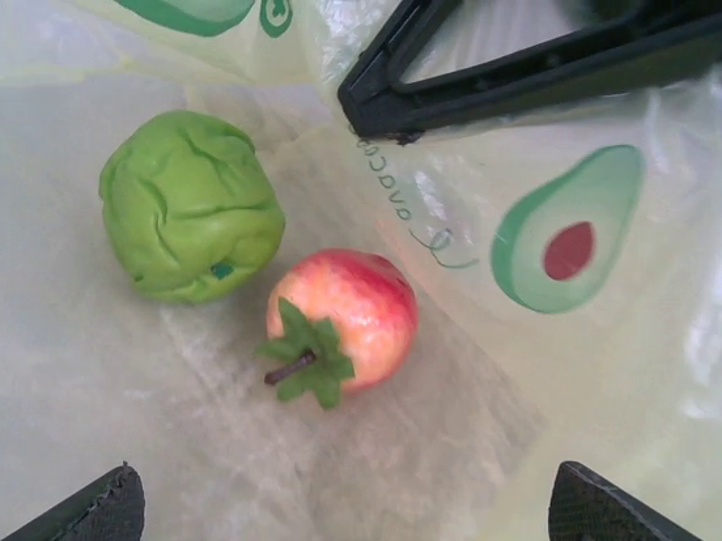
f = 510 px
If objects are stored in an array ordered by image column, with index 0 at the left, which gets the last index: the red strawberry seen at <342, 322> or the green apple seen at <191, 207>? the red strawberry
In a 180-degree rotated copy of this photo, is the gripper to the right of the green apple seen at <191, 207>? no
